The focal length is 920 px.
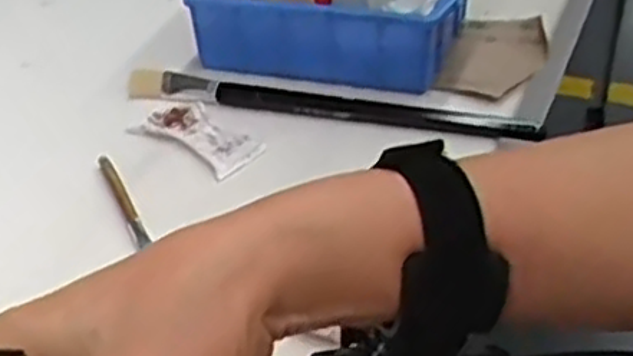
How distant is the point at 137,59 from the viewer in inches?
27.89

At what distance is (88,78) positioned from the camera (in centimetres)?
71.4

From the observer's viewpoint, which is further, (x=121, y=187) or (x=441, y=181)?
(x=121, y=187)

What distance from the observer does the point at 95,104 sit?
68.9 centimetres

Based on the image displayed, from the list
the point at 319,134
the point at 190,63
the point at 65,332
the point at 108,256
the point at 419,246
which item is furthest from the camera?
the point at 190,63

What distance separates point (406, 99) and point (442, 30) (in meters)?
0.07

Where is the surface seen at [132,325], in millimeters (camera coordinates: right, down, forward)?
(-53, 43, 262)

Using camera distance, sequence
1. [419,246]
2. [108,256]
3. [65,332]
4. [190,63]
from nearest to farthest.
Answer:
[65,332] < [419,246] < [108,256] < [190,63]

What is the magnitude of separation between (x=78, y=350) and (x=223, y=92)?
0.42 m

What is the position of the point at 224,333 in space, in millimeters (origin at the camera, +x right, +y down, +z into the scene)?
(-27, 46, 267)

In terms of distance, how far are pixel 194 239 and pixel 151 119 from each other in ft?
1.29

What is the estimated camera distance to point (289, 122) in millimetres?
633

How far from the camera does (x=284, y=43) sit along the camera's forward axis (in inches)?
26.26

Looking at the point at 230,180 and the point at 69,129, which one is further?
the point at 69,129

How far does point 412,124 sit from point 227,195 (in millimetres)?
138

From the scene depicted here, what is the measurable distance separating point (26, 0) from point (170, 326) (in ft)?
2.14

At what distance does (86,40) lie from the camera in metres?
0.75

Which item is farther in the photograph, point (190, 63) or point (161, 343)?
point (190, 63)

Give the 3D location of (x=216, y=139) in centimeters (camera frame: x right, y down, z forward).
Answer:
(-6.9, -2.6, 62.6)

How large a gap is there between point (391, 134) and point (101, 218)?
20.2cm

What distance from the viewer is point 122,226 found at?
560 mm

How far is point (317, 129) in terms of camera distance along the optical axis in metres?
0.64

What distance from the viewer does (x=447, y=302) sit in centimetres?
31.2
